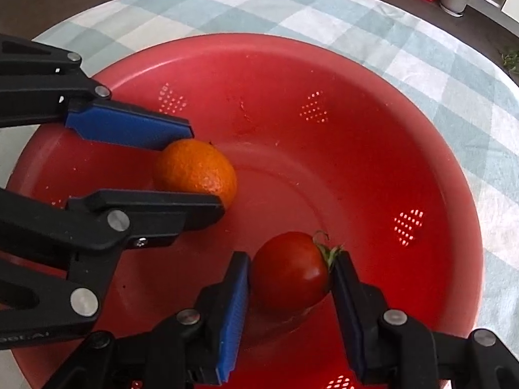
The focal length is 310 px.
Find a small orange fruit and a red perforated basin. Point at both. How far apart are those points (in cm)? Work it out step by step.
Small orange fruit: pixel (189, 164), depth ≈ 12.0 cm
Red perforated basin: pixel (328, 148), depth ≈ 16.5 cm
Difference in the image plane ≈ 6.3 cm
Depth difference = 16.5 - 12.0 = 4.5 cm
Total distance = sqrt(difference in the image plane^2 + depth difference^2) = sqrt(6.3^2 + 4.5^2) = 7.7 cm
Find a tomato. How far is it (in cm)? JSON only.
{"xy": [289, 272], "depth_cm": 10.7}
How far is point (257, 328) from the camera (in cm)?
12.8
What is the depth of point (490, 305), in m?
0.14
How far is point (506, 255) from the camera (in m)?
0.16
